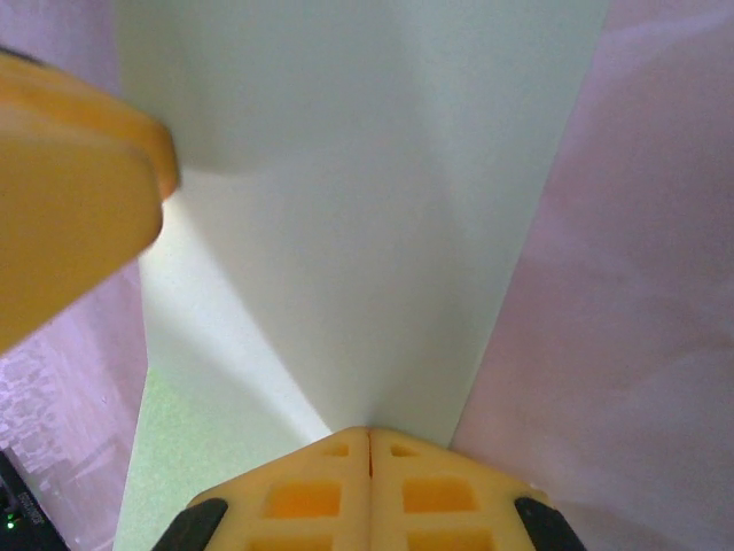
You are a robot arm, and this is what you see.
Can you tell if the surface at x=64, y=199 is more than 0.038 metres away from the camera? Write 1 for yes and 0 for no. Answer: 1
How far away does the surface at x=177, y=222 sit from the point where this was shot? Tell me briefly. Answer: About 0.123 metres.
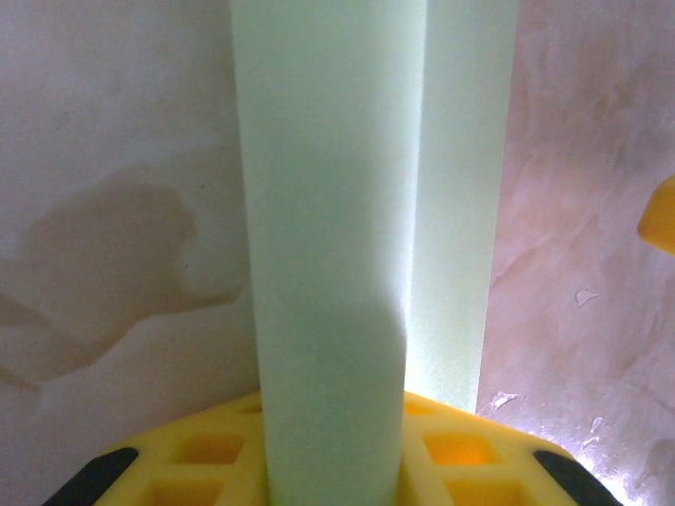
Can you tell if the surface at x=469, y=42 is more than 0.073 metres away from the camera? Write 1 for yes and 0 for no. Answer: 1
How far away does the surface at x=158, y=303 sit from the point where this was shot? Tell me briefly. Answer: About 0.074 metres.
